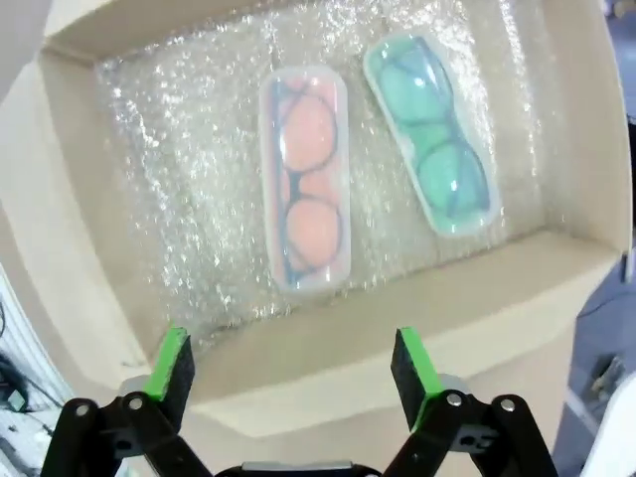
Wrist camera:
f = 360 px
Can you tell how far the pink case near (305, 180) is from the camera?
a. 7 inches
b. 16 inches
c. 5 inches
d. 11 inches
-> d.
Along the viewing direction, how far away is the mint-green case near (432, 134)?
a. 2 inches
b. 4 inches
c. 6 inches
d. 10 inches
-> d.
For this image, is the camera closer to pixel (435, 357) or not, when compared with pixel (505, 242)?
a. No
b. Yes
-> b.
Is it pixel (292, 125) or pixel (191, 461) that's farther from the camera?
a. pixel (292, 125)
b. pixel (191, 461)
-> a.
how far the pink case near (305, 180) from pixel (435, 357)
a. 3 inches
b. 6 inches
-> b.
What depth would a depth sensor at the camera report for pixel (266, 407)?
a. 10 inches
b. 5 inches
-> a.
